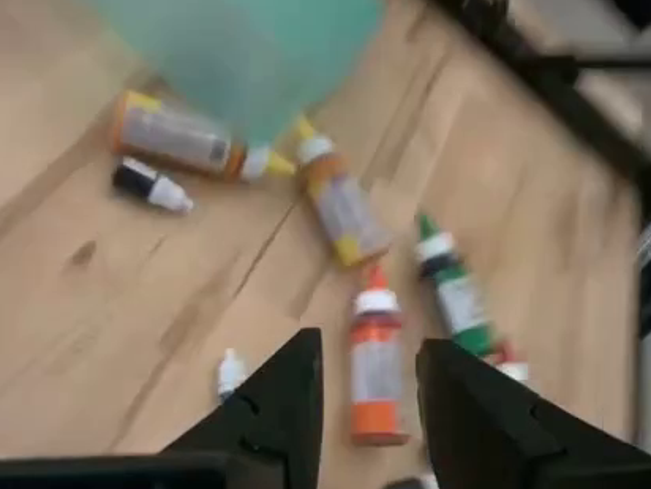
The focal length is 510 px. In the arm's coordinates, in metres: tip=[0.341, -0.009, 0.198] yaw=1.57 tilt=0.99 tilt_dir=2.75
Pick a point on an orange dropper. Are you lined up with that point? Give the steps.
Orange dropper: pixel (372, 390)
Spot straight below the gripper: (156, 475)
Offset right in the picture ≈ 0.114 m
Offset up in the picture ≈ 0.053 m
Picture right, in the arm's axes = (cos(yaw), sin(yaw)) = (cos(1.57), sin(1.57)) = (0.001, 1.000)
Picture up, in the arm's axes = (-sin(yaw), cos(yaw)) = (-1.000, 0.001)
Move = offset right * picture right + offset up * picture up = 0.114 * (0.001, 1.000) + 0.053 * (-1.000, 0.001) = (-0.053, 0.114) m
New position = tip + move = (0.341, -0.009) + (-0.053, 0.114) = (0.288, 0.105) m
Distance to move = sqrt((-0.053)^2 + 0.114^2) = 0.126 m
Lined up (within 0.02 m)? 0.126 >= 0.02, so no
